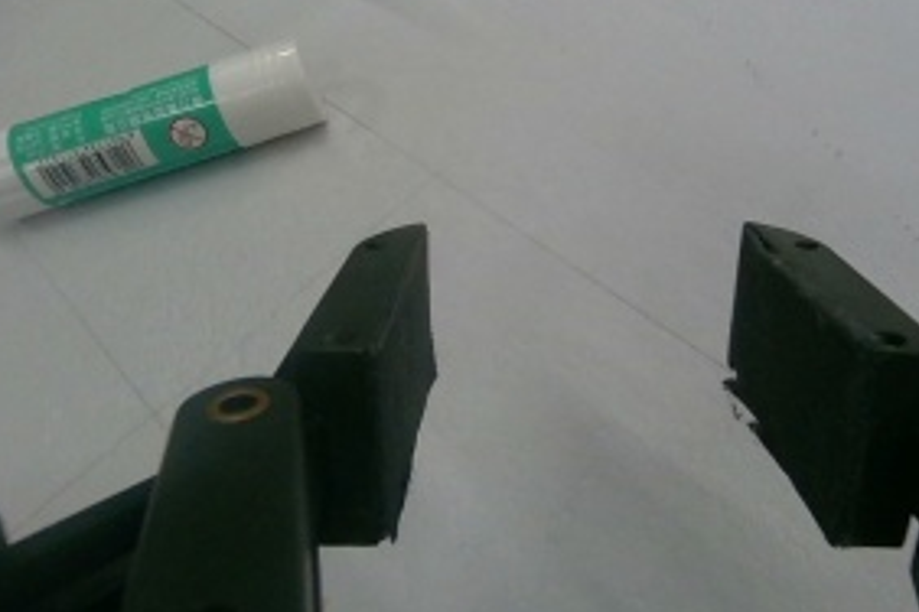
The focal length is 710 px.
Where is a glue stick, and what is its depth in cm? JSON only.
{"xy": [66, 154], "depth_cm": 19.0}
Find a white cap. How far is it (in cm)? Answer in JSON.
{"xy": [265, 99], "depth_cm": 19.8}
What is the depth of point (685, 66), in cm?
21.2
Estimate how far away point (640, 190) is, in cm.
18.7
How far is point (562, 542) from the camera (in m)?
0.139
